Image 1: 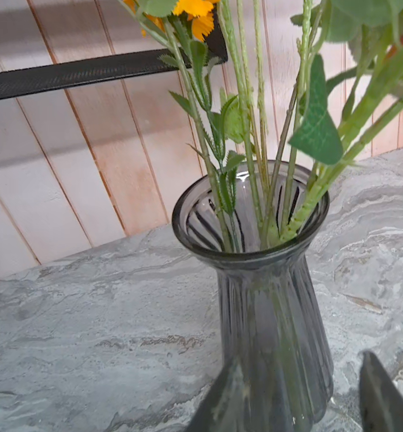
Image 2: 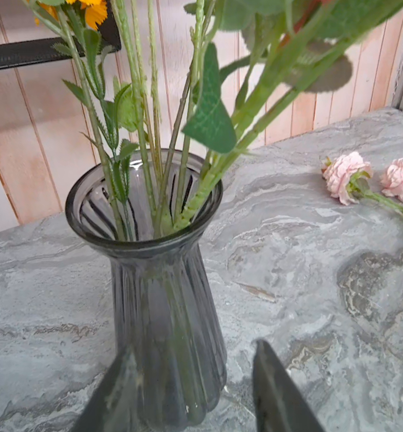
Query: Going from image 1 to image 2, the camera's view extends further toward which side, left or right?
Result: Right.
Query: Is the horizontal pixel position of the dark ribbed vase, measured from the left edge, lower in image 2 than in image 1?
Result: Yes.
